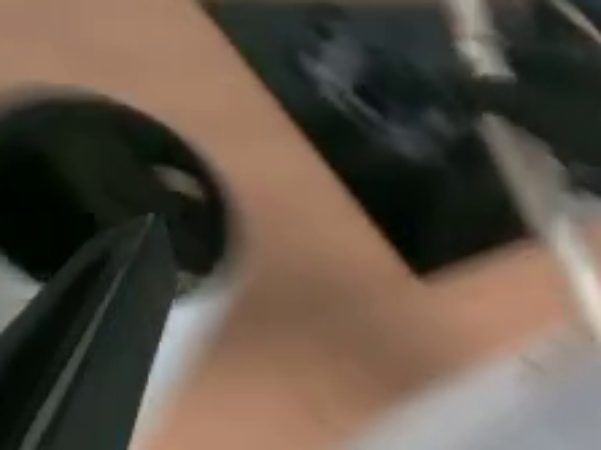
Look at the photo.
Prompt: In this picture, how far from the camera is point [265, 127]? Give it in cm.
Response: Point [265, 127] sits about 89.6cm away.

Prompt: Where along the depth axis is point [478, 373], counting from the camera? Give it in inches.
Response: Around 31.4in.

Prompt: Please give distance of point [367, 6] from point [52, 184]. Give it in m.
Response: About 0.817m apart.

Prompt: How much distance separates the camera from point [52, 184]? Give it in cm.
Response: Approximately 43.3cm.

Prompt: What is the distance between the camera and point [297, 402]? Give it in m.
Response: Approximately 0.675m.

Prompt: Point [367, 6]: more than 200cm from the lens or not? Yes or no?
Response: No

